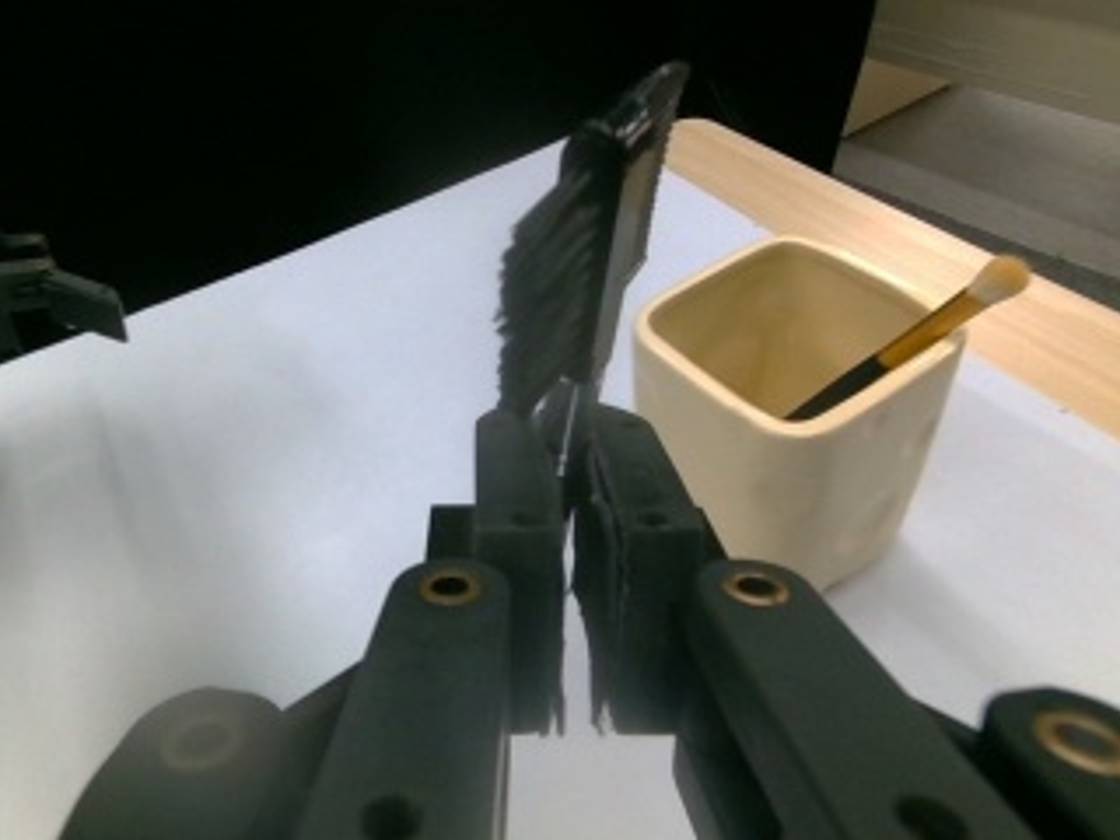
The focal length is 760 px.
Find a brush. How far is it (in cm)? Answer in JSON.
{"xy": [1002, 278], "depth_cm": 20.6}
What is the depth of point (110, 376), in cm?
47.5
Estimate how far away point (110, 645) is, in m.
0.33
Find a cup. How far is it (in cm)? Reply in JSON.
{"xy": [803, 484], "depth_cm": 22.8}
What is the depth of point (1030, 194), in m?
1.50
